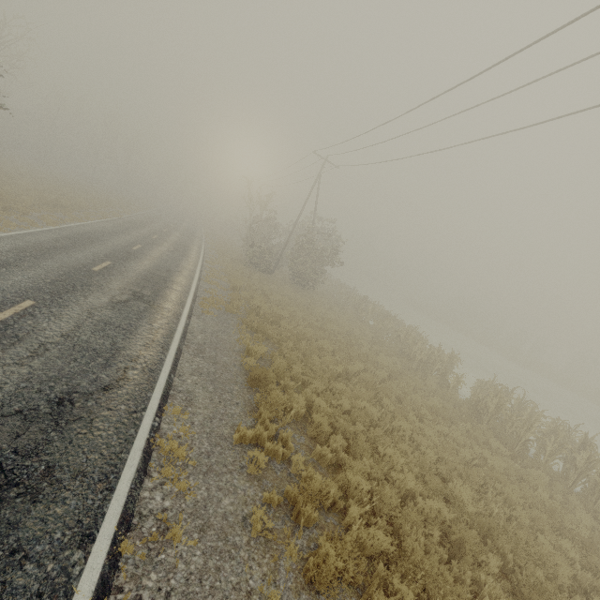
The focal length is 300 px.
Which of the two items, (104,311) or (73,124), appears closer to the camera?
(104,311)

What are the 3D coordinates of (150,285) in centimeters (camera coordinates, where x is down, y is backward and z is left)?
(-60, -1248, 622)

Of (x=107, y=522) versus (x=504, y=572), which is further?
(x=504, y=572)

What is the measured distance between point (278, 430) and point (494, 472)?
257 inches

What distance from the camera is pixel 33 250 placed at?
437 inches

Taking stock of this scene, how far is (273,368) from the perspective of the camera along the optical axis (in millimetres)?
9305

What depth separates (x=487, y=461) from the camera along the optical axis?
9.33 m

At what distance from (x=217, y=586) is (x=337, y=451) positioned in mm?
3973

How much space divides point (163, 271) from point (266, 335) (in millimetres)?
6643

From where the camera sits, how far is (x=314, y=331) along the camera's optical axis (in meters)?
16.2

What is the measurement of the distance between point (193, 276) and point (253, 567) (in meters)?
14.8

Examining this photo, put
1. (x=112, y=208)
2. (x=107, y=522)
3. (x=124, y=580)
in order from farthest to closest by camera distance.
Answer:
(x=112, y=208) → (x=107, y=522) → (x=124, y=580)

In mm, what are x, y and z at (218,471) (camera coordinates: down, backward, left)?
(3085, -5410, 1462)

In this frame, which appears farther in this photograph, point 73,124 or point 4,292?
point 73,124

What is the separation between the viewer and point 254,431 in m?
6.35

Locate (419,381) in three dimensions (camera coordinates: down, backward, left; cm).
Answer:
(390, -1445, -576)

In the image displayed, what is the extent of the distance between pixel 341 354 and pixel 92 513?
35.8ft

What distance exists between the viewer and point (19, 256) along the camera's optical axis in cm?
1014

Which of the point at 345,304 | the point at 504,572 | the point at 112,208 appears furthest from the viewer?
the point at 112,208

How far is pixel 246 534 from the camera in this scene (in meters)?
4.52

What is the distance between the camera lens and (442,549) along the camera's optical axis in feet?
18.3

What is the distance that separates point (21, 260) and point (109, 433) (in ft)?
27.9
